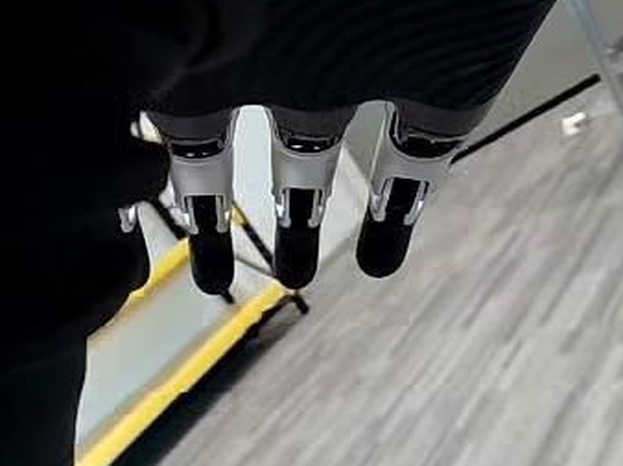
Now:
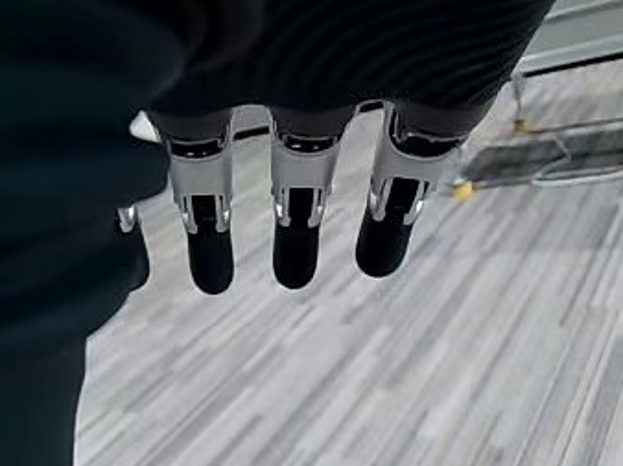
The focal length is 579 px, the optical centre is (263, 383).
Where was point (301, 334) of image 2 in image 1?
[515, 374]
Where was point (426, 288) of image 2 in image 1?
out of view
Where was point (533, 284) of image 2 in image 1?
out of view
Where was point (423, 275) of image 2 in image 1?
out of view
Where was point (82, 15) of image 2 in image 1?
on the gripper
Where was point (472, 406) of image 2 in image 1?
out of view
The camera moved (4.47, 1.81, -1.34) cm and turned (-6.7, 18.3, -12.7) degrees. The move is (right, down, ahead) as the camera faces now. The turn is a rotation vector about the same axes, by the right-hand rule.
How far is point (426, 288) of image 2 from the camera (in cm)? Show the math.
In image 1: out of view, so can't triangulate
Depth ≈ 142.6 cm
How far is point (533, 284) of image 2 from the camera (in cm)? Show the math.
In image 1: out of view, so can't triangulate
Depth ≈ 129.6 cm
